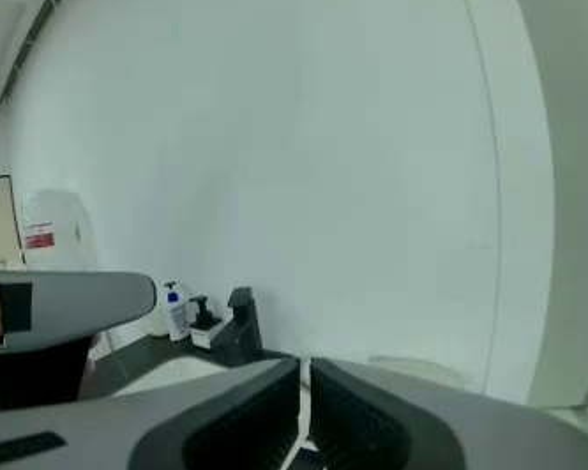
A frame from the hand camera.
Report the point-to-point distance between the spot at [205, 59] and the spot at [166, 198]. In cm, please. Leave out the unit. 39.8
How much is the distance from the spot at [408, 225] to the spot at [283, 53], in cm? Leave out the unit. 42.8
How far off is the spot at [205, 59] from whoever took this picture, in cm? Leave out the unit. 58.3
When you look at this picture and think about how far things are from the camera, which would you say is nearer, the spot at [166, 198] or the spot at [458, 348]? spot at [458, 348]
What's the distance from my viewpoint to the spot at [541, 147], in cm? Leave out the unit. 31.2
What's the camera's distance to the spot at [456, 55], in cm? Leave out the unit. 34.5
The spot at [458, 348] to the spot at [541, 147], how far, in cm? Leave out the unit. 38.3
